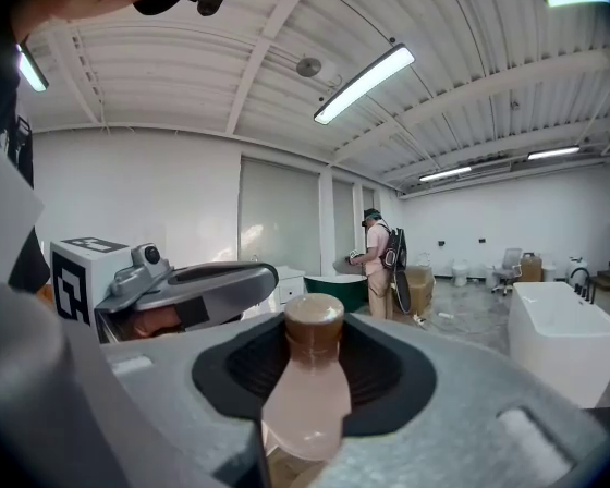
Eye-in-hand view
- how far away is the spot at pixel x=374, y=120 from the spot at pixel x=252, y=247
Use m.
- Best guess: 2.86 m.
- Is the spot at pixel x=308, y=210 set back farther from the camera than the spot at pixel x=374, y=120? Reply YES or NO.
- YES
- Please tell me the depth of the spot at pixel x=252, y=247 as seen from the camera. Use m.
- About 2.66 m.
